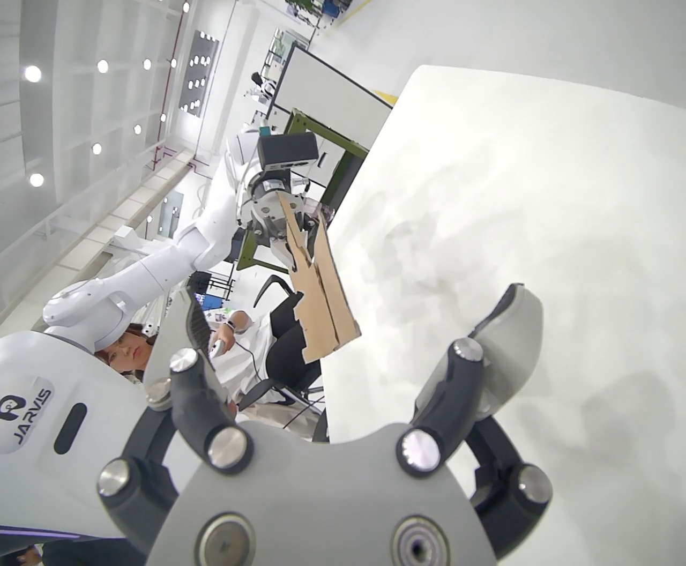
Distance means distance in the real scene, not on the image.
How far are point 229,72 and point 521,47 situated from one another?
22.530 feet

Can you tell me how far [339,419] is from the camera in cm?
46.2

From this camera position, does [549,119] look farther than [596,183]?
Yes

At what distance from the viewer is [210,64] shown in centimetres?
572.0

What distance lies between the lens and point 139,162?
5778mm

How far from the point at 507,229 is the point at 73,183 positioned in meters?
6.63

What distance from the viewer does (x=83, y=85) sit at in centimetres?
383.7

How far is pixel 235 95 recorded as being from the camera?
6.04 m

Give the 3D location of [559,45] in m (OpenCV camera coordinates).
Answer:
(0.873, -0.873, 0.890)

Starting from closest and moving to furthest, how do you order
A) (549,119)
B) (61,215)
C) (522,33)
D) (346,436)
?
(549,119) → (346,436) → (522,33) → (61,215)

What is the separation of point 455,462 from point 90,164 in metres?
6.89

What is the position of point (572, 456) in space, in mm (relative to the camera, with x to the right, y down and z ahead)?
(174, 140, 168)

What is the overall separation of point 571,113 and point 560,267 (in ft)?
0.53

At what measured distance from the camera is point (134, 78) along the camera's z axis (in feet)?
15.94

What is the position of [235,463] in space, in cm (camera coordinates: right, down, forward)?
(-2.3, 4.3, 5.4)

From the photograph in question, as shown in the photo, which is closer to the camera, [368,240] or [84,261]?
[368,240]

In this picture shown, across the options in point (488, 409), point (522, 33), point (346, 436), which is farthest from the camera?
point (522, 33)

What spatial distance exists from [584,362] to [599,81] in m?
1.12

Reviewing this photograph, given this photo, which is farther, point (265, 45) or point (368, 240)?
point (265, 45)

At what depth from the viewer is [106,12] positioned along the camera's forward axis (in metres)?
3.62

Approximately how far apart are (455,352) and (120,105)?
23.660 feet

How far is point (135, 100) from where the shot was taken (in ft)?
16.80

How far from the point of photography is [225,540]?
4.3 cm
